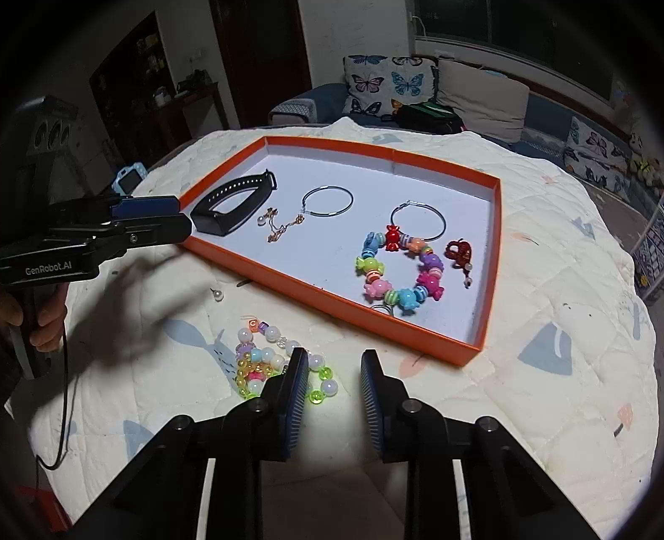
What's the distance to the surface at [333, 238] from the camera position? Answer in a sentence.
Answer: Seen from the camera, the surface at [333, 238] lies at a depth of 211mm.
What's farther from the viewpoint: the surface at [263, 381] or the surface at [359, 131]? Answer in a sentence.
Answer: Comparing the surface at [263, 381] with the surface at [359, 131], the object at greater depth is the surface at [359, 131].
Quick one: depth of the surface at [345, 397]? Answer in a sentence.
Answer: The estimated depth of the surface at [345, 397] from the camera is 130mm.
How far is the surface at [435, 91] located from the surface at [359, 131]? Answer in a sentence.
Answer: The surface at [435, 91] and the surface at [359, 131] are 1458mm apart.
